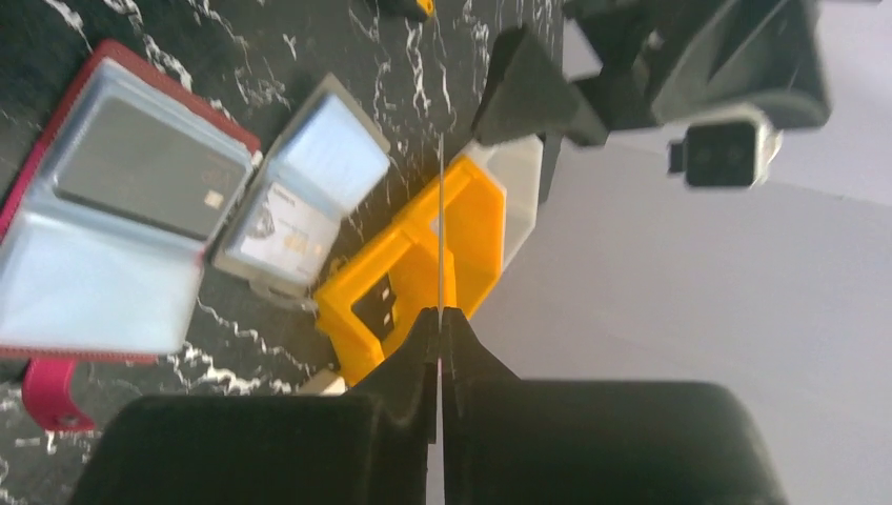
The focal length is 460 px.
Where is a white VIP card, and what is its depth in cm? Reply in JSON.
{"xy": [289, 234], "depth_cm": 34.6}
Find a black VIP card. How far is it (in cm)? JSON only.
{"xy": [140, 173], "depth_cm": 23.3}
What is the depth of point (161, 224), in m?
0.254
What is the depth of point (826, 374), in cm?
66.1
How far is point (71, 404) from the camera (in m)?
0.242
